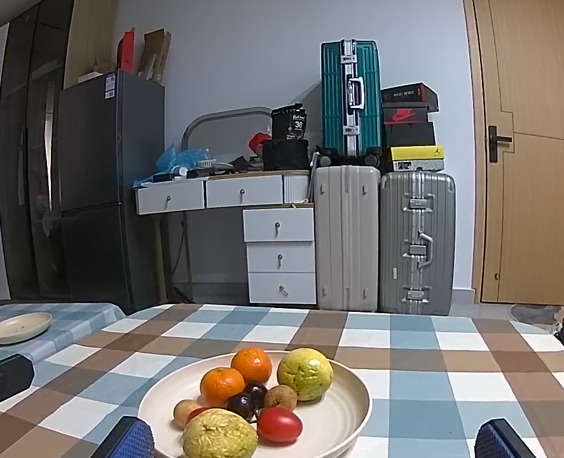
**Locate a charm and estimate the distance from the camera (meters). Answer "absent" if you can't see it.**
absent

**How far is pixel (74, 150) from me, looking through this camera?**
2.34 metres

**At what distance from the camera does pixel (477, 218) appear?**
2.45 metres

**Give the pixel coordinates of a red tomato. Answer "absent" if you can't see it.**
(279, 425)

